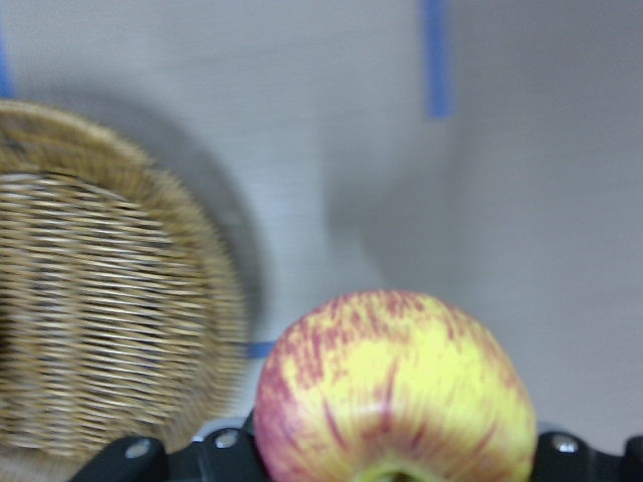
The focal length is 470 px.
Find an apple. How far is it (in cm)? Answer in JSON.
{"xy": [387, 386], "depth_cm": 9.5}
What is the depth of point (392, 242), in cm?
25.3
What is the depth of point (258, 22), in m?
0.24
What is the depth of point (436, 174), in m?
0.24
